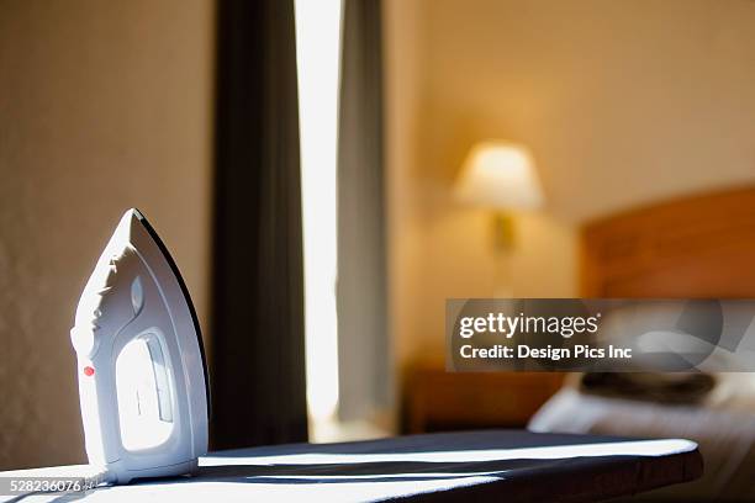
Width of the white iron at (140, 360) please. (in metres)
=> 0.128 metres
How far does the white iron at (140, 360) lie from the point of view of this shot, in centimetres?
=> 142.7 centimetres
